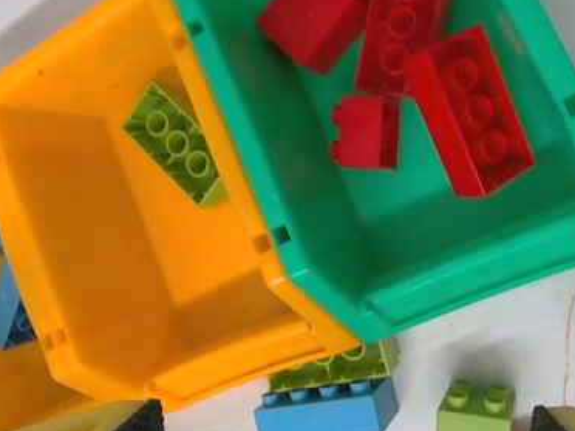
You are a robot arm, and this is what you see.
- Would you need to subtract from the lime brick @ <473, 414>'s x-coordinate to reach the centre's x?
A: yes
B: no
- A
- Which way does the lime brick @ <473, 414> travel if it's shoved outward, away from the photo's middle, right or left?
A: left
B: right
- B
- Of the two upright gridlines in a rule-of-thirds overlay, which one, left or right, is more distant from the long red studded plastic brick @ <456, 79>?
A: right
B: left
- B
